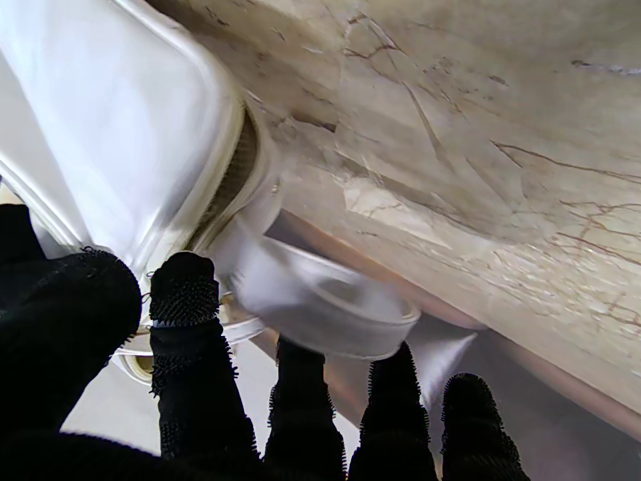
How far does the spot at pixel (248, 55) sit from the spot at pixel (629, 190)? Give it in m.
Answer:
0.181 m or so.
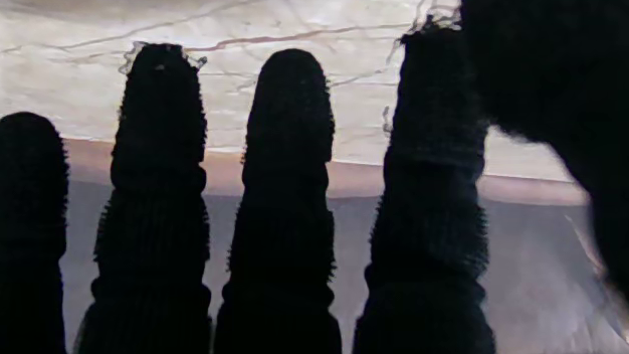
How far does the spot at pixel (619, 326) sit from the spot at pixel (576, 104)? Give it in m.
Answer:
0.776 m or so.
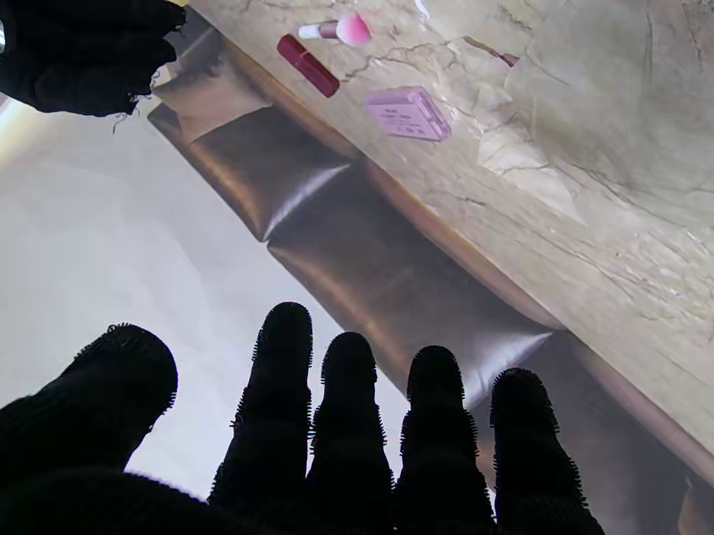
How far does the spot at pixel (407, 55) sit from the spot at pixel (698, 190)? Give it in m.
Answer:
0.207 m or so.
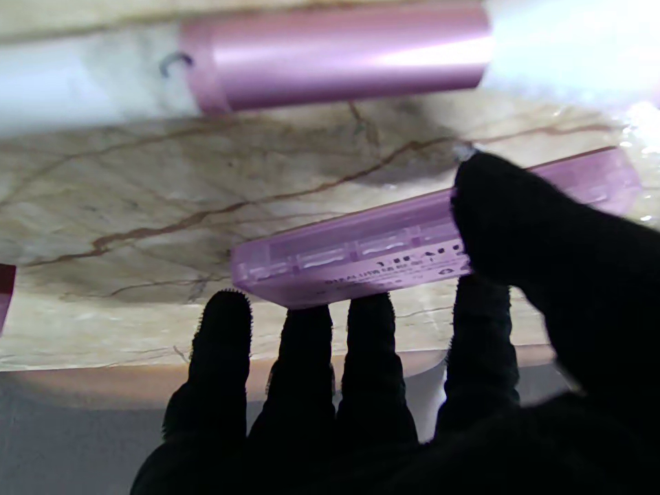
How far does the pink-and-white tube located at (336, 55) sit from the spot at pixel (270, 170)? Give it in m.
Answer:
0.042 m or so.
